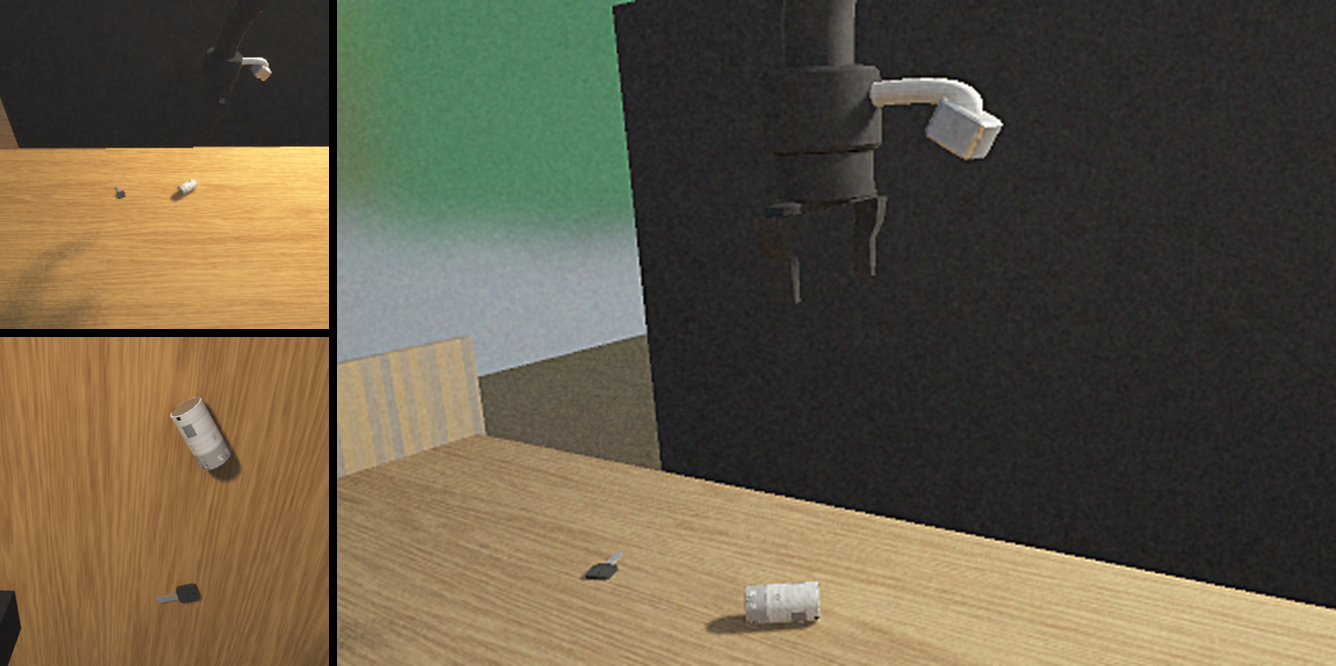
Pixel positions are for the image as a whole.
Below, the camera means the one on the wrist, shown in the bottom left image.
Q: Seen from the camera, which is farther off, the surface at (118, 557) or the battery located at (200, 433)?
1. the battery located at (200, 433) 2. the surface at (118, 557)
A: 2
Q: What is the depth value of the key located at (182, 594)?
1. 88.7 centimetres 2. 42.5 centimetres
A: 2
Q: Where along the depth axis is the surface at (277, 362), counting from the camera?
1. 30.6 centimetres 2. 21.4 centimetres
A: 1
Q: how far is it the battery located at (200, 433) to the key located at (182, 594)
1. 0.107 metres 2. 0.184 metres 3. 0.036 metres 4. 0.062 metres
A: 2
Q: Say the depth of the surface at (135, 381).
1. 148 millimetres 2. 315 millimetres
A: 2
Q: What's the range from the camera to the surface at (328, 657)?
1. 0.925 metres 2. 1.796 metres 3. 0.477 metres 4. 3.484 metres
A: 3
